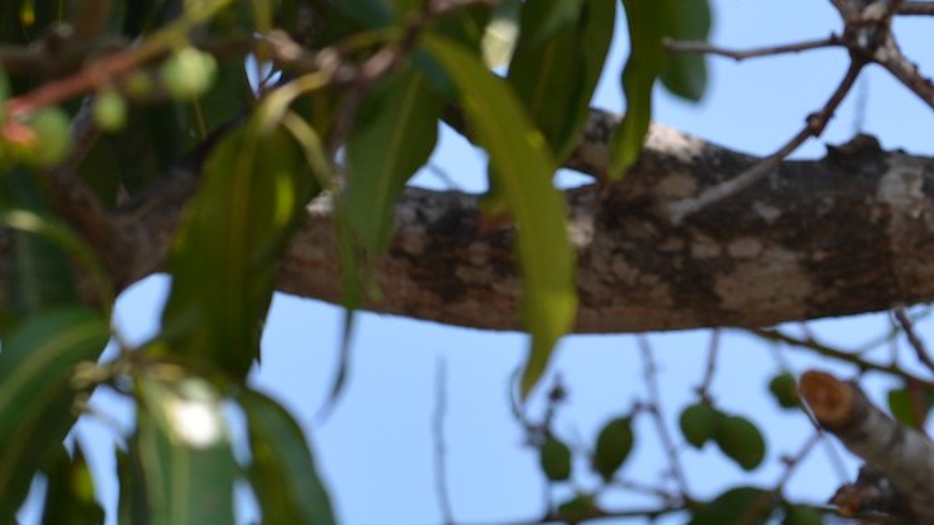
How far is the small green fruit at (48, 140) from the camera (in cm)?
977.8
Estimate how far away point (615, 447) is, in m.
10.878
